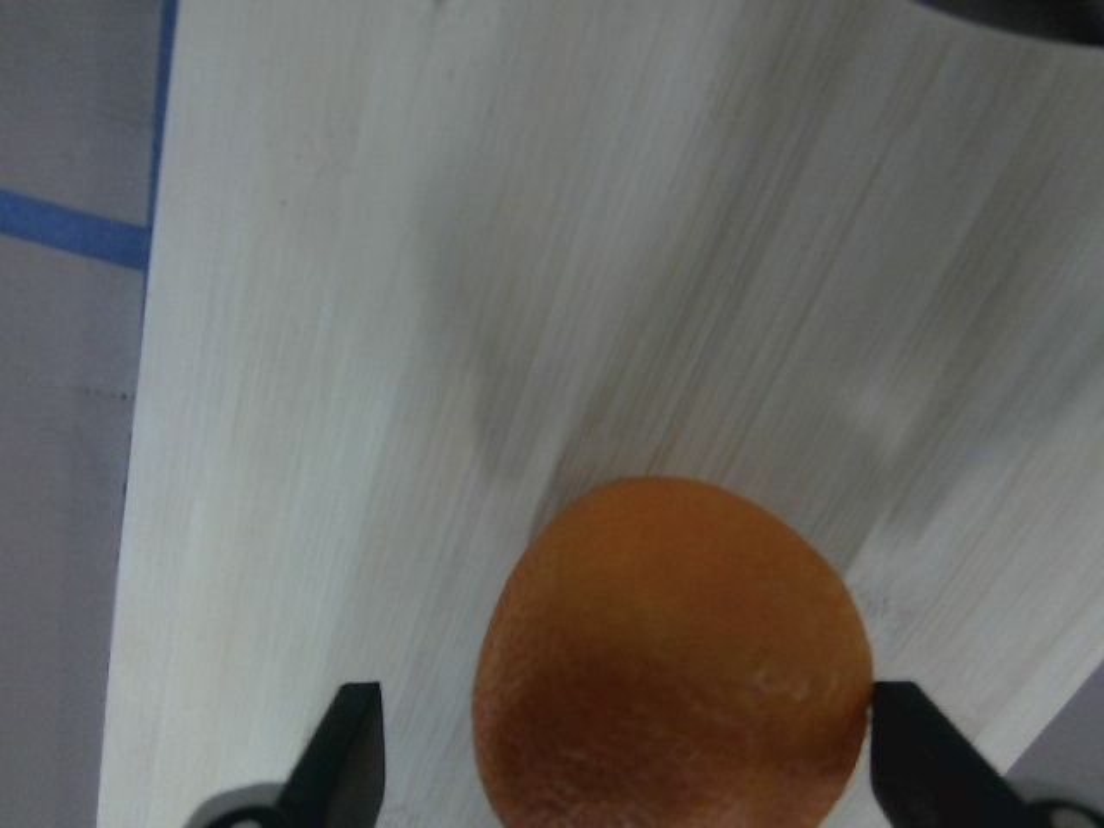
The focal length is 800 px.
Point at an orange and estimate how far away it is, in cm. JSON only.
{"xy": [673, 677], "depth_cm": 13.1}
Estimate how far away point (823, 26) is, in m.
0.139
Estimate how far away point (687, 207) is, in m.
0.152
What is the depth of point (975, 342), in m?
0.164
